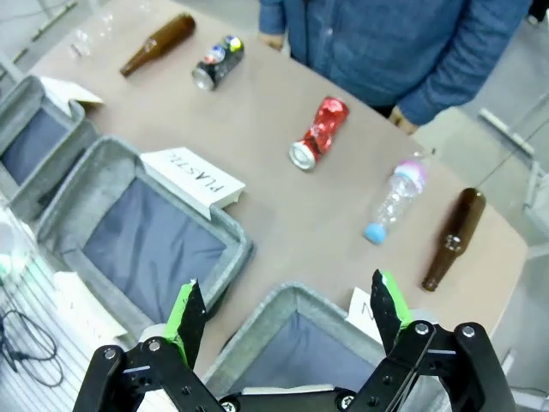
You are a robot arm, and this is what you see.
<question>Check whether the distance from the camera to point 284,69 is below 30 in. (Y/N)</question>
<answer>Y.</answer>
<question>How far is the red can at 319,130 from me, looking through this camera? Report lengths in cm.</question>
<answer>48.7</answer>
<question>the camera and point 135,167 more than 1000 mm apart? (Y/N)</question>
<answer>N.</answer>
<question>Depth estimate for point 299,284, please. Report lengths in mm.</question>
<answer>374</answer>
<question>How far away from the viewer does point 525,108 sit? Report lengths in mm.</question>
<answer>1466</answer>
